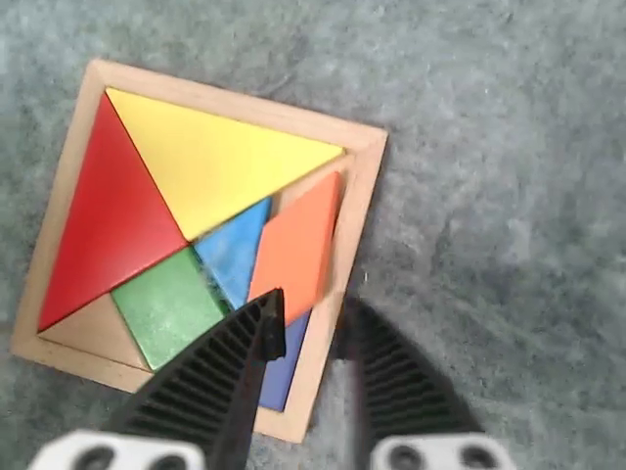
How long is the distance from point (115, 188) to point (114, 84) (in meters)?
0.041

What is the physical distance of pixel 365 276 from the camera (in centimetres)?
17.3

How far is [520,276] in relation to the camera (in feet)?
0.542

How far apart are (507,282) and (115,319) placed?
0.150m

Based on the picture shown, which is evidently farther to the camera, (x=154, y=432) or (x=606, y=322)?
(x=606, y=322)

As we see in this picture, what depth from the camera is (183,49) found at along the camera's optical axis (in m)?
0.183

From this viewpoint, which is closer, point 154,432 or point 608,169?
point 154,432

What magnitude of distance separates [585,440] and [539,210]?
0.087 meters

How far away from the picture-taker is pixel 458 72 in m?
0.171

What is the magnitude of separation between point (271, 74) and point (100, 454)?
0.482ft

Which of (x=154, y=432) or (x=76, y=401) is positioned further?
(x=76, y=401)

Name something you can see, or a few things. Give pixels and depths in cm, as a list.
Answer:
- square wooden tray (354,210): 16.4 cm
- yellow triangle (210,163): 16.8 cm
- red triangle (108,225): 17.2 cm

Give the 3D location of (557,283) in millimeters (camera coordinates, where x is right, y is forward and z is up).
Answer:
(87, 164, -18)

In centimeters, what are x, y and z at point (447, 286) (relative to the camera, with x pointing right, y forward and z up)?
(4.8, 16.8, -1.9)

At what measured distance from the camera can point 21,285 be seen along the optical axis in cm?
18.6

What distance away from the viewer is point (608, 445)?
16.3cm

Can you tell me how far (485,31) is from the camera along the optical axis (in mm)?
170

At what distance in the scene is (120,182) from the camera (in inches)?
6.77
